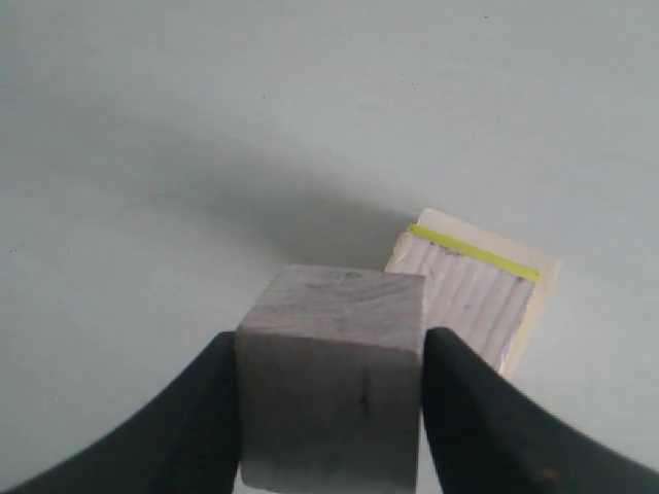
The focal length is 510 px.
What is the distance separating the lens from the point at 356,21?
1.338ft

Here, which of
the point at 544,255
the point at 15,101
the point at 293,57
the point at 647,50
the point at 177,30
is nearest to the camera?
the point at 544,255

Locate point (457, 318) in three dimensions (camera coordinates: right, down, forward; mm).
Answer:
(44, 31, 172)

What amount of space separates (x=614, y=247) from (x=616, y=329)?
2.09 inches

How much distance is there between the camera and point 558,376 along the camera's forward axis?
1.100ft

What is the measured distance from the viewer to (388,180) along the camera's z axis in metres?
0.38

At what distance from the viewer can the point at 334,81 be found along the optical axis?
1.333 feet

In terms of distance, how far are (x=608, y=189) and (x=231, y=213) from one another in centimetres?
27.6

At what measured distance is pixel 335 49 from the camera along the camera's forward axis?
41.0 cm

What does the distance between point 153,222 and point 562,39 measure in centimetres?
34.7

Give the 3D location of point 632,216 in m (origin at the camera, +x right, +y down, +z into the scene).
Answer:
(0.200, -0.007, 0.336)

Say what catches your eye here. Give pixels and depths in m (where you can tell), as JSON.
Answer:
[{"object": "pale table", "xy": [153, 134], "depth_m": 0.447}, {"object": "medium wooden cube", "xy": [332, 407], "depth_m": 0.100}, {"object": "small pale wooden cube", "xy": [332, 385], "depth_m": 0.099}, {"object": "bright yellow cube", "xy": [474, 254]}]

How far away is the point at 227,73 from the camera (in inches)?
17.12

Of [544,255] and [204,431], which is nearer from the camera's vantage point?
[204,431]

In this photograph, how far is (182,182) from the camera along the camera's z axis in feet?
1.42

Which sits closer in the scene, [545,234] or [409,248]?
[409,248]

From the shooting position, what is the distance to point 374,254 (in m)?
0.38

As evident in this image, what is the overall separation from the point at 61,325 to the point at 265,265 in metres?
0.20
